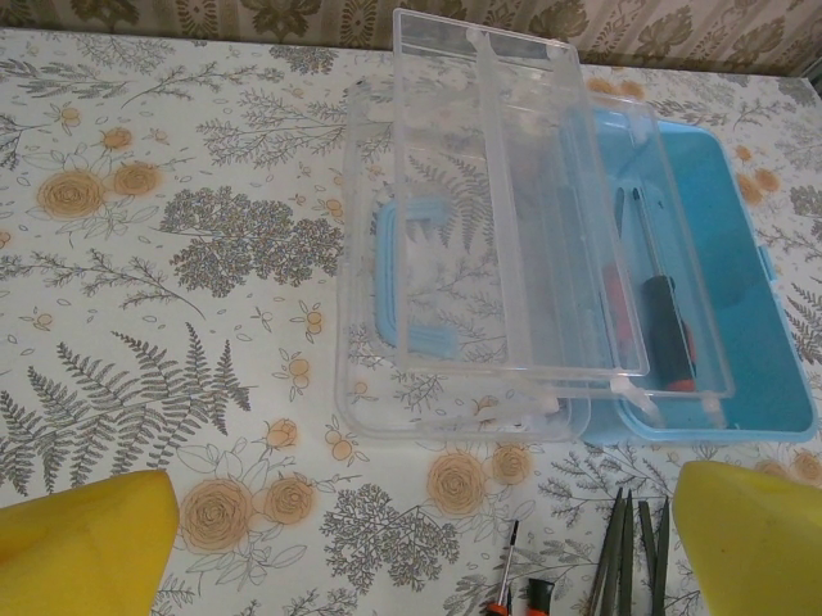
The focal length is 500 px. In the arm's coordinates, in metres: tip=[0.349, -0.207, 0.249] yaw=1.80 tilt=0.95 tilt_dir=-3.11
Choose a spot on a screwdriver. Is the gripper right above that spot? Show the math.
Screwdriver: at (672, 353)
Going straight down, the gripper lands at: (320, 539)
Offset right in the picture ≈ 0.263 m
Offset up in the picture ≈ 0.132 m
Picture right, in the arm's axes = (cos(yaw), sin(yaw)) = (cos(1.80), sin(1.80)) = (-0.227, 0.974)
Picture up, in the arm's axes = (-sin(yaw), cos(yaw)) = (-0.974, -0.227)
Move = offset right · picture right + offset up · picture up = 0.263 · (-0.227, 0.974) + 0.132 · (-0.974, -0.227) = (-0.188, 0.226) m
New position = tip + move = (0.349, -0.207) + (-0.188, 0.226) = (0.161, 0.019) m
Length of the move = √((-0.188)² + 0.226²) = 0.294 m
Lined up (within 0.02 m)? 0.294 ≥ 0.02, so no
